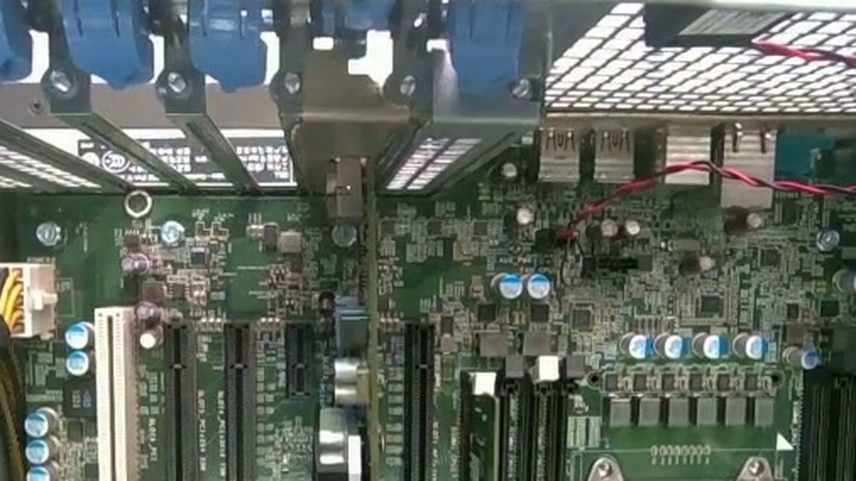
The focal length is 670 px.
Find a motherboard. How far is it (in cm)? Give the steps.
Position in the image: (569, 385)
Edges: (28, 377), (802, 405)
Size in pixels = sqrt((802 - 28)^2 + (405 - 377)^2) = 775 px
Actual size ≈ 27.4 cm
Distance = focal length * actual size / size in pixels = 670 * 27.4 / 775 = 23.7 cm
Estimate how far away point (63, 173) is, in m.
0.187
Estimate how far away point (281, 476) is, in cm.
23.3
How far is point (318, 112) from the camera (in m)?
0.117
